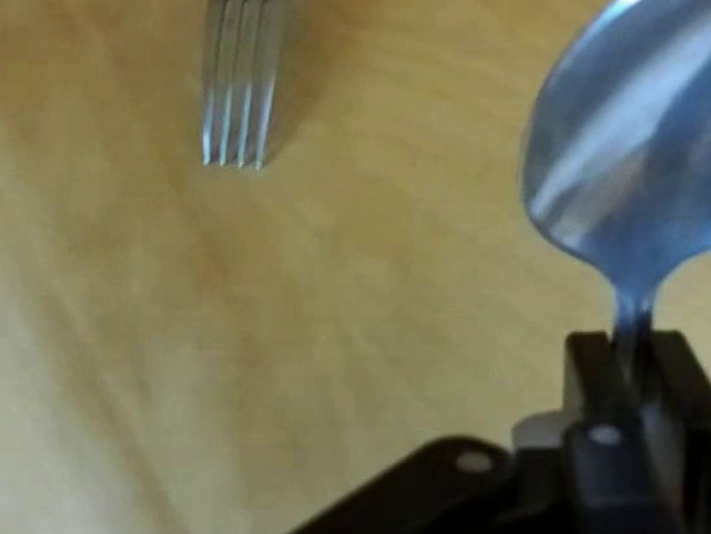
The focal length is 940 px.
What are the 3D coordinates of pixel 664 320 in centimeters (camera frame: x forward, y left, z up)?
(27.1, -9.2, -1.6)

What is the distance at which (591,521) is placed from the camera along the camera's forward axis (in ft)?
0.323

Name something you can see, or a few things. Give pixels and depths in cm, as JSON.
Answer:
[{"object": "fork", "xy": [246, 46], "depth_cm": 31.8}, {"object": "wooden table", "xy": [87, 326], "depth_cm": 31.5}, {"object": "metal spoon", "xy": [679, 102], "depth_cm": 13.4}]

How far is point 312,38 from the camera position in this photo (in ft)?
1.090

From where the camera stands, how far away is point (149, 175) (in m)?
0.329

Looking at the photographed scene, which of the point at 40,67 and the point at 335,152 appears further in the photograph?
the point at 40,67

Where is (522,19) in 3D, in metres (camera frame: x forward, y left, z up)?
(0.315, -0.057, 0.084)

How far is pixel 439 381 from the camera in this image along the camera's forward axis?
28.1cm

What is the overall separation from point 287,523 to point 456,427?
5.7 centimetres

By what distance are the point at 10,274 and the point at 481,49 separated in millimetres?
175

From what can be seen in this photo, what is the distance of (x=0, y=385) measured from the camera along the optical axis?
31.5 cm

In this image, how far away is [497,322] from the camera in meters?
0.283

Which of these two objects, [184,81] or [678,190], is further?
[184,81]

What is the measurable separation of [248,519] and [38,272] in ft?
0.369

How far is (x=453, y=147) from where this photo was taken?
0.306 metres

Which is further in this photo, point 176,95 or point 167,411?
point 176,95

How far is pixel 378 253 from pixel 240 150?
2.32 inches

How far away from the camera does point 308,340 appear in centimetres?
29.5
